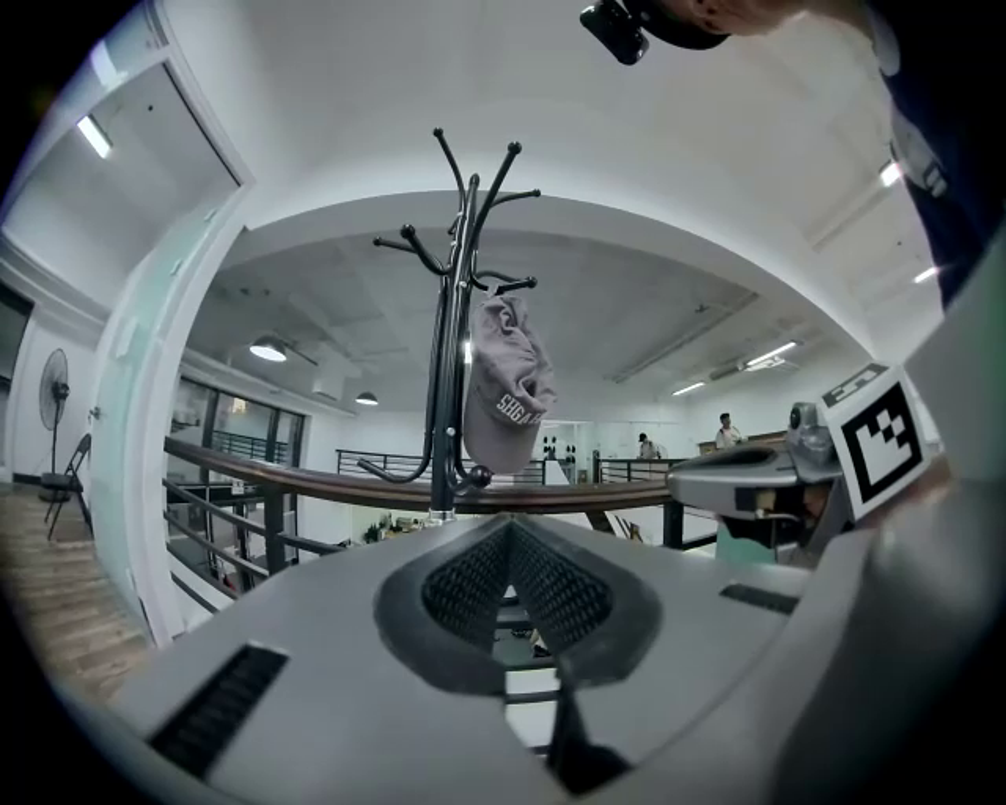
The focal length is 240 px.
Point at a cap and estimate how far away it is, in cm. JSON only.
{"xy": [506, 385], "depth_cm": 28.1}
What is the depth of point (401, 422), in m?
5.979
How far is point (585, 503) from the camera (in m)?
0.625
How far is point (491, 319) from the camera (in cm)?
31.8
